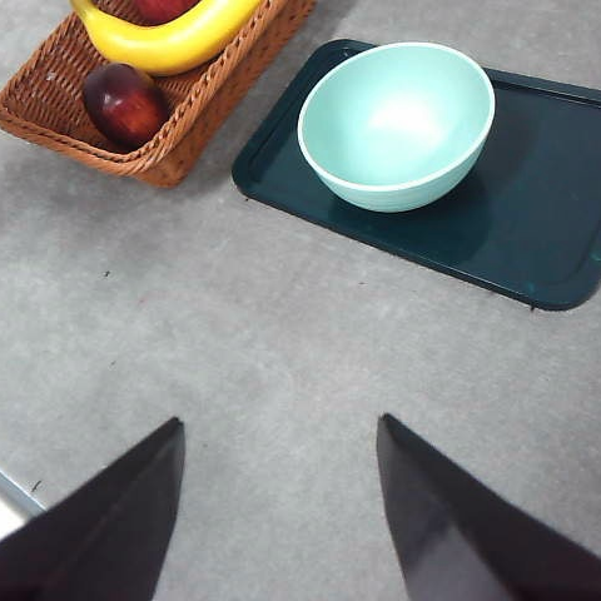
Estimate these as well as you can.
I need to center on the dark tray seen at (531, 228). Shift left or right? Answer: right
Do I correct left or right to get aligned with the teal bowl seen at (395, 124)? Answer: right
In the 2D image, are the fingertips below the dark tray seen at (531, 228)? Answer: yes
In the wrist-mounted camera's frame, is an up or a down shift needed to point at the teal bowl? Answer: up
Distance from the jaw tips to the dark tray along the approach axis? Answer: 23.9 cm
